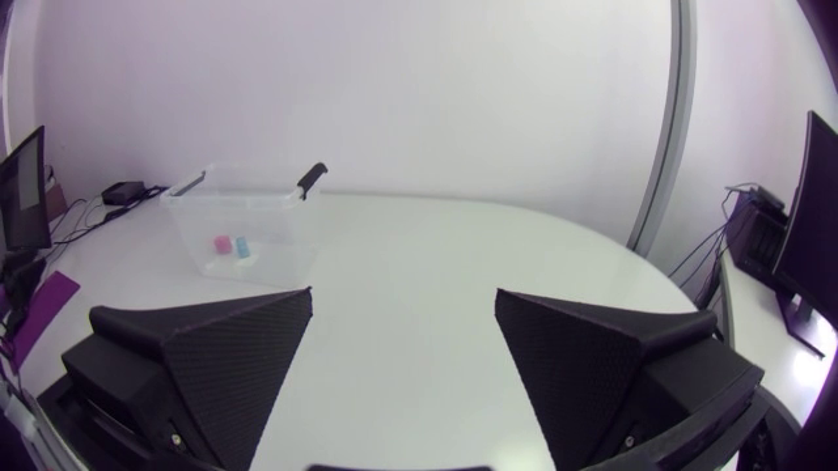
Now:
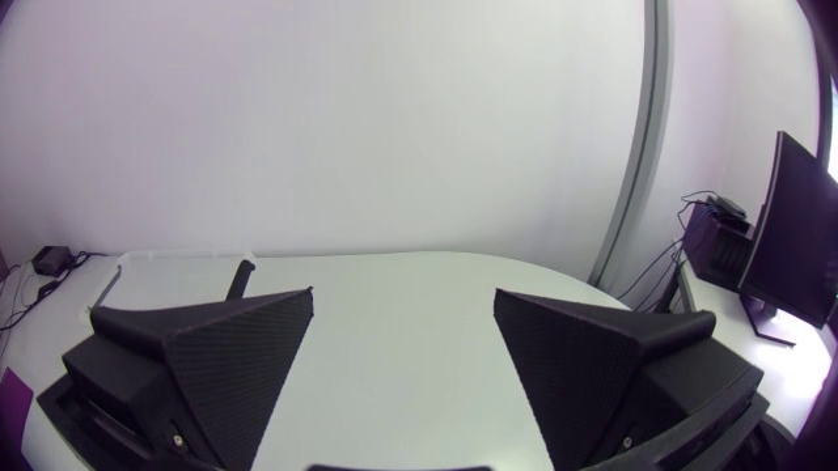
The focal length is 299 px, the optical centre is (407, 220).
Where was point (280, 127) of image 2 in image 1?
[358, 79]
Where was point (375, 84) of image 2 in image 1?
[438, 48]
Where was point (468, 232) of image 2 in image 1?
[517, 187]
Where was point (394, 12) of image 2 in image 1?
out of view
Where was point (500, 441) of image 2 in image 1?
hidden
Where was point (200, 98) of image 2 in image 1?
[290, 53]
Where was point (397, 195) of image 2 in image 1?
[454, 145]
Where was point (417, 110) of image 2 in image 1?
[473, 72]
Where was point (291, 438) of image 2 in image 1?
[326, 319]
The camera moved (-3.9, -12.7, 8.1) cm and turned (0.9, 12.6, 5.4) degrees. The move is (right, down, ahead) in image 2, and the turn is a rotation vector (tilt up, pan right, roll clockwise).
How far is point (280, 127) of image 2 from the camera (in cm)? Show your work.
Match in image 1: (358, 79)
Lens distortion: too large to triangulate
Depth by eye ≈ 54.1 cm
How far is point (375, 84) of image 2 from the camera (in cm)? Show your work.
Match in image 1: (438, 48)
Lens distortion: too large to triangulate
Depth by eye ≈ 53.5 cm
